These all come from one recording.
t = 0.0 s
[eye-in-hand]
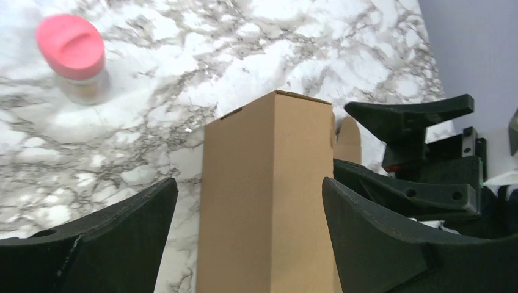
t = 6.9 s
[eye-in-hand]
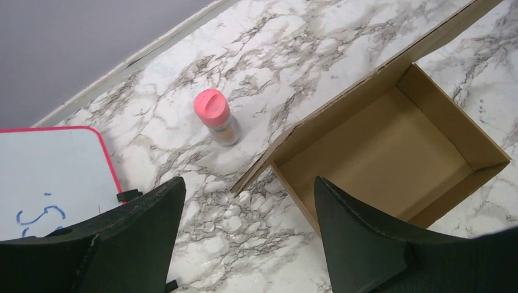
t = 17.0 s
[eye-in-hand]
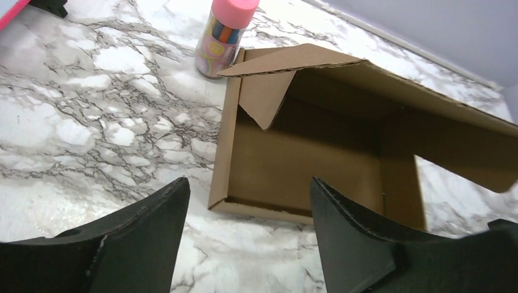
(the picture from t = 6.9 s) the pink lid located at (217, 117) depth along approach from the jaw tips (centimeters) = 16
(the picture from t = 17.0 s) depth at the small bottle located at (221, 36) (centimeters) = 28
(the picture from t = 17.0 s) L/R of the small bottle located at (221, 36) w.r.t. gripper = left
